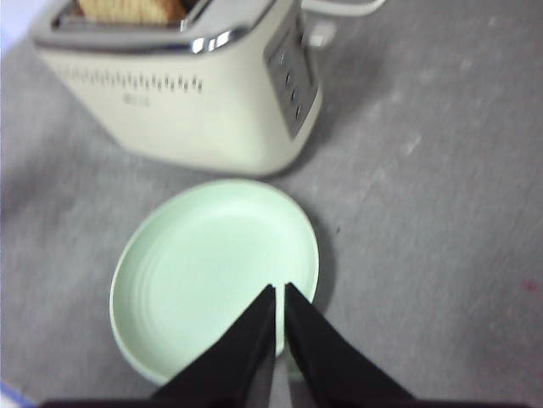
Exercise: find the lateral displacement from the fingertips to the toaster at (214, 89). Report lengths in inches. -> left 2 in
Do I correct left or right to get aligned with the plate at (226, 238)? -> left
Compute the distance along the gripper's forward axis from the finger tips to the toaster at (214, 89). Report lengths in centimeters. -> 21 cm
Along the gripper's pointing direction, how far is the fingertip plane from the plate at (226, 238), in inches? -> 10 in
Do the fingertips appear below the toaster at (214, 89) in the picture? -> yes
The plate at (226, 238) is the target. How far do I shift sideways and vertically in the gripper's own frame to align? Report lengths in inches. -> left 2 in / down 4 in
